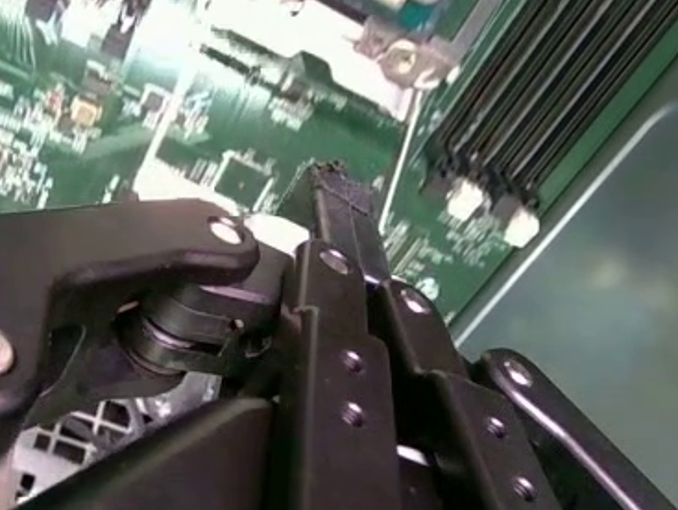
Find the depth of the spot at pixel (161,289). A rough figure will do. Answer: 10 cm
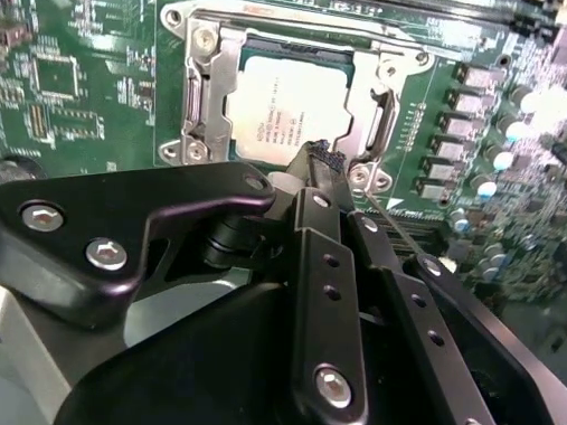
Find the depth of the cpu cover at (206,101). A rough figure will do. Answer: 17 cm
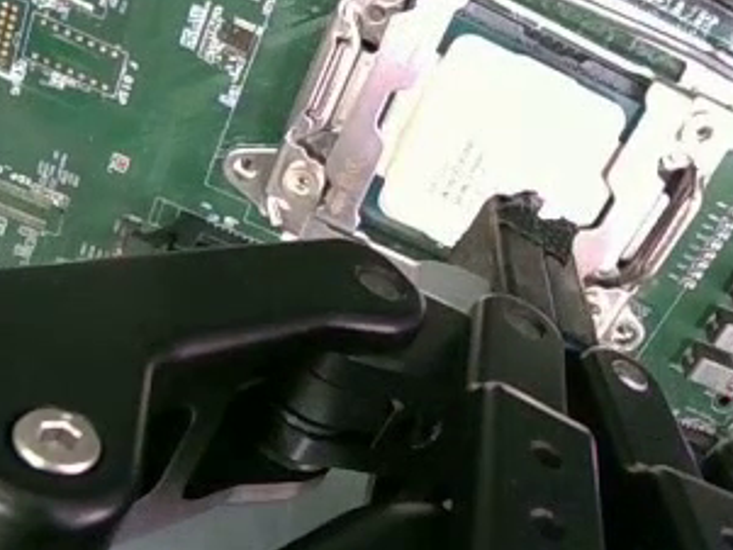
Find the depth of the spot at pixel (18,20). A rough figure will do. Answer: 20 cm
